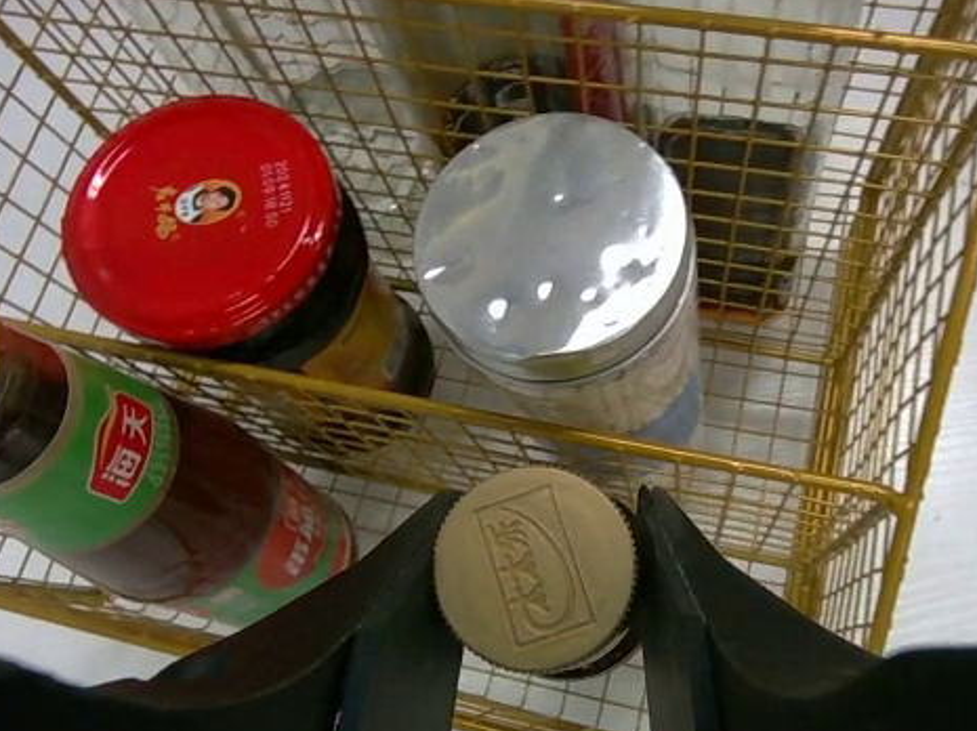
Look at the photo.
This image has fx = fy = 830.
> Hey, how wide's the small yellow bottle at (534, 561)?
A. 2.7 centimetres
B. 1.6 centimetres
A
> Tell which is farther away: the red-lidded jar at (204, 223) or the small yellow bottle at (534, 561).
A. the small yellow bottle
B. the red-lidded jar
B
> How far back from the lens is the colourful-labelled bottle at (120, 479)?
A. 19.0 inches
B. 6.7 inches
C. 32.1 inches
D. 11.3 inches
B
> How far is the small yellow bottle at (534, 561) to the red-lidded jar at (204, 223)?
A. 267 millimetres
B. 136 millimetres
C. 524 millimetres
B
